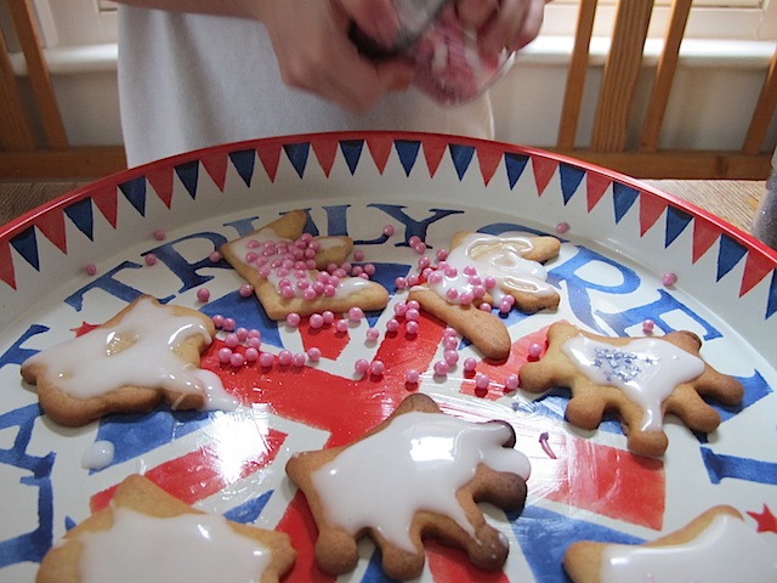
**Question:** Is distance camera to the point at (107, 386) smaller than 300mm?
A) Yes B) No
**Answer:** B

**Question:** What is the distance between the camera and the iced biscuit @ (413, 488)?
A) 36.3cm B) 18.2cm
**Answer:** A

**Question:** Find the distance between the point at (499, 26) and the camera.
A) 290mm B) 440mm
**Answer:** B

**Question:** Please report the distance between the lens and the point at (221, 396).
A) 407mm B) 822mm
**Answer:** A

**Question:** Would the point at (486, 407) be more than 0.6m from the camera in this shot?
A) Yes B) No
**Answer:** B

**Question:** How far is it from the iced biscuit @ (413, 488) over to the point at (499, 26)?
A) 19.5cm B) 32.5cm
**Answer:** A

